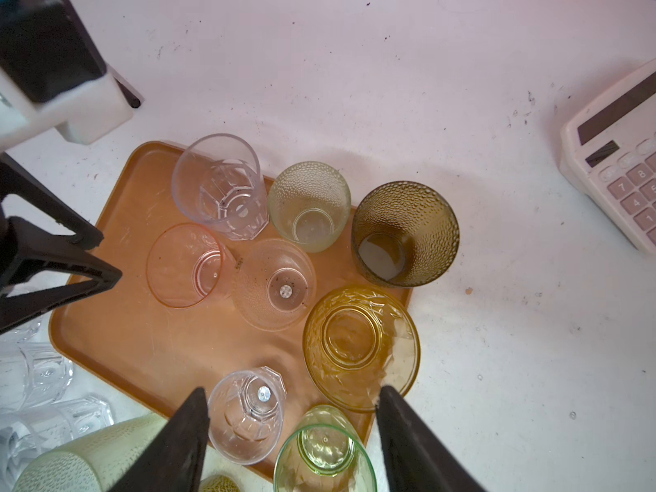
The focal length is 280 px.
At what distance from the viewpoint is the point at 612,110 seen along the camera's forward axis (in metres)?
0.306

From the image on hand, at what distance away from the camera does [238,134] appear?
0.349 m

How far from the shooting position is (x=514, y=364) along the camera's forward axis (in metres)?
0.290

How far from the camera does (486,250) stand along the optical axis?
314 mm

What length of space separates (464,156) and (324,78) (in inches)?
7.65

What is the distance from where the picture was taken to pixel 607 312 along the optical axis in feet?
0.988

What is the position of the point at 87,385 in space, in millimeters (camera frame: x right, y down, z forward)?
(-280, 153, 284)

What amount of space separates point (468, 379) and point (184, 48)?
53.4 cm

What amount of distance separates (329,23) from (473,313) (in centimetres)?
38.8

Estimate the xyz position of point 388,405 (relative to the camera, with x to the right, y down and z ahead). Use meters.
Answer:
(0.018, 0.046, 0.088)

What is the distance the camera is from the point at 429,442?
7.2 centimetres

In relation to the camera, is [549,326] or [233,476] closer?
[233,476]

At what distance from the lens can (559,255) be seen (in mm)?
313

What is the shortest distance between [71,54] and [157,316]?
0.897ft

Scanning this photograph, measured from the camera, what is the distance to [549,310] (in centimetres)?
30.1

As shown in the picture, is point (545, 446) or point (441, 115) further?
point (441, 115)

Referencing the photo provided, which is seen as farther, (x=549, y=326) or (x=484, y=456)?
(x=549, y=326)

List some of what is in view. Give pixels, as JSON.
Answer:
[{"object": "olive-brown glass", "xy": [405, 232]}]
